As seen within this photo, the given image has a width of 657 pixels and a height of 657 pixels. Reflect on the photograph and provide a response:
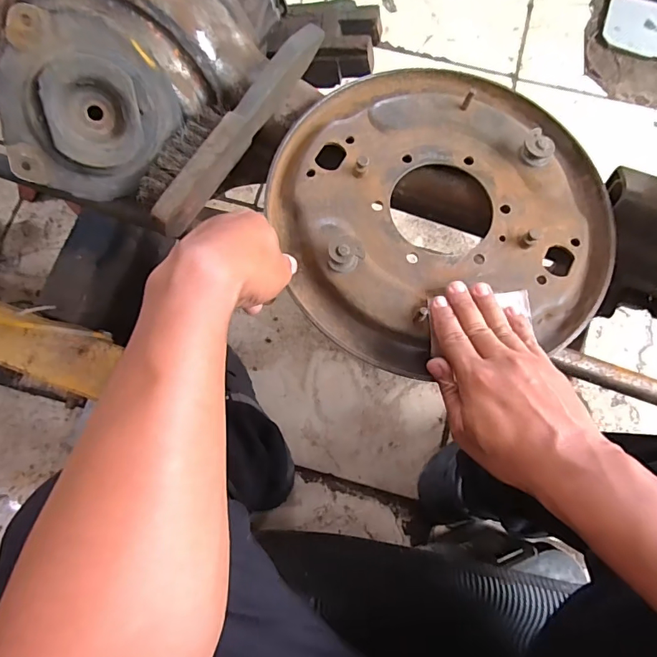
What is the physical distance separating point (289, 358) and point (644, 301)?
1.571 ft

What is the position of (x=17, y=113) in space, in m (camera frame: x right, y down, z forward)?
(-0.242, -0.167, 0.350)

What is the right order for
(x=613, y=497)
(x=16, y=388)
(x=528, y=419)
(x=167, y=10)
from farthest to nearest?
(x=16, y=388), (x=167, y=10), (x=528, y=419), (x=613, y=497)

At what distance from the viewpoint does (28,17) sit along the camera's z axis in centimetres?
33.1

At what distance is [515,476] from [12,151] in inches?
17.47

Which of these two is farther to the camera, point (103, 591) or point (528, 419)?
point (528, 419)

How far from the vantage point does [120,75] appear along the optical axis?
35.1 cm

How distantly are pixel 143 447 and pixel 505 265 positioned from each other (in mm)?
317

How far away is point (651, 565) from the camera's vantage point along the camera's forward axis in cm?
22.8

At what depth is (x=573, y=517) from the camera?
0.845 feet

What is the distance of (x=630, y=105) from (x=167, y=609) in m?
1.052

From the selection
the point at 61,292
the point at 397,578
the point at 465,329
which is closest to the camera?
the point at 465,329

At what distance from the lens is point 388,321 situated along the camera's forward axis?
36.5 centimetres

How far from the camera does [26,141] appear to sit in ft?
1.180

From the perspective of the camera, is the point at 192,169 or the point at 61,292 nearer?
the point at 192,169

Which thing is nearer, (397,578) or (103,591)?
(103,591)

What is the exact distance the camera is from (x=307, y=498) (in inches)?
26.53

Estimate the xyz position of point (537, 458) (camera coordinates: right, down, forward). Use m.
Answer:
(0.128, 0.079, 0.274)

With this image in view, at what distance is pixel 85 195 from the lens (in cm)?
38.9

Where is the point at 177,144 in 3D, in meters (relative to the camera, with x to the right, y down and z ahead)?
(-0.130, -0.159, 0.389)

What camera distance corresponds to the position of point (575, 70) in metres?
0.852

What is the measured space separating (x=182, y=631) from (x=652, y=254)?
478mm

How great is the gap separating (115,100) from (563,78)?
832 millimetres
